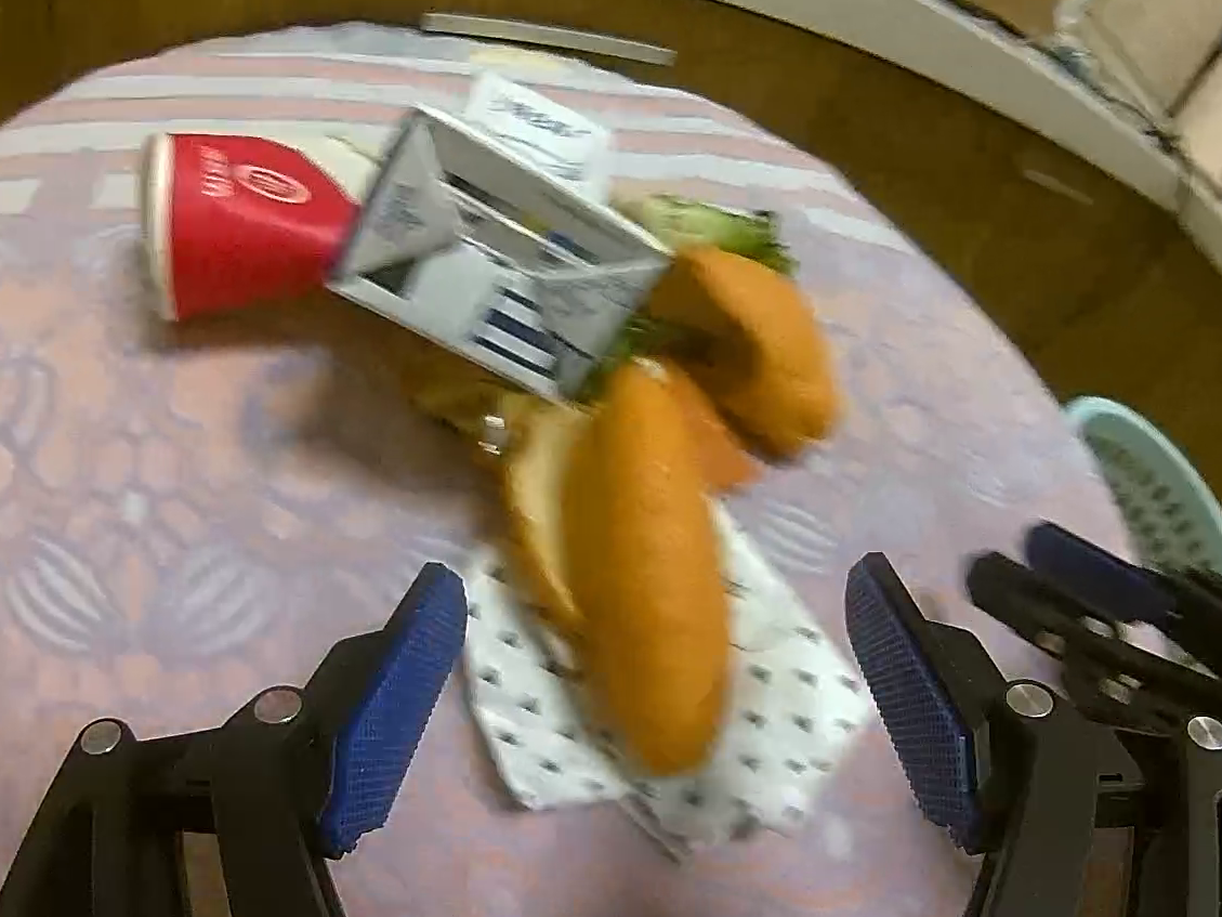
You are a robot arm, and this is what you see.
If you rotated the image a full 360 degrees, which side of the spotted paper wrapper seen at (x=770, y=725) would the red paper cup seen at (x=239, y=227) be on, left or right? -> Left
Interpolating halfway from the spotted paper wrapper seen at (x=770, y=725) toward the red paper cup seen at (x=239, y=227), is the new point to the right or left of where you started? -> Left
